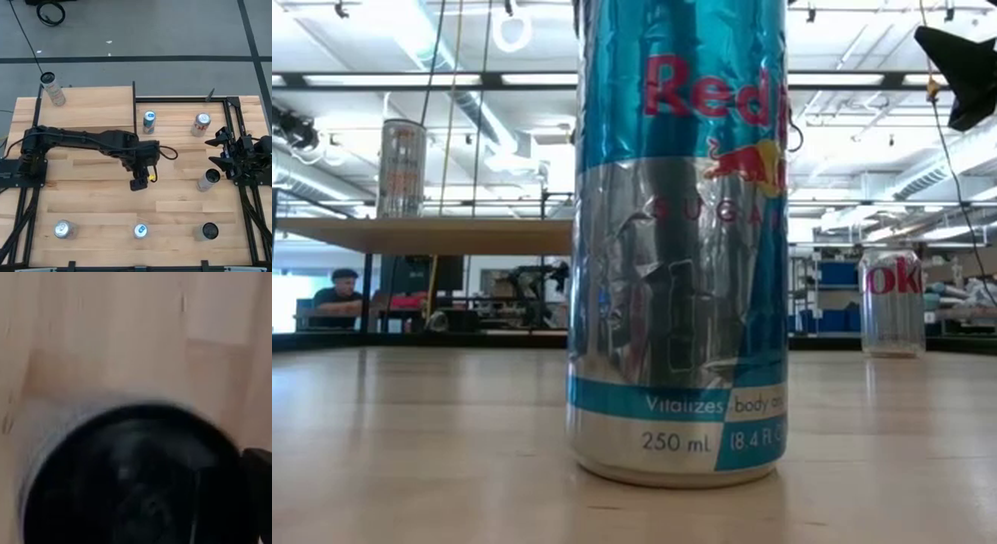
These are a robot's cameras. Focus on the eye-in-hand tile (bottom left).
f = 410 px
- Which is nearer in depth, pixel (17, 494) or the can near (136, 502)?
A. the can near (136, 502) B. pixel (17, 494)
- A
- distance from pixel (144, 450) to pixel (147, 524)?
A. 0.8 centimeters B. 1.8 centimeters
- B
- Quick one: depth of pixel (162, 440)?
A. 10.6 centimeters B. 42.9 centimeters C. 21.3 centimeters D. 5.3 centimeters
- A
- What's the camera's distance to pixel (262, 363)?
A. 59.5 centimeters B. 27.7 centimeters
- B
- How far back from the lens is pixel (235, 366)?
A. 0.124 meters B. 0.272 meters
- B
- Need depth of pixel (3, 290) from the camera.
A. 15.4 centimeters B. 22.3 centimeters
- B
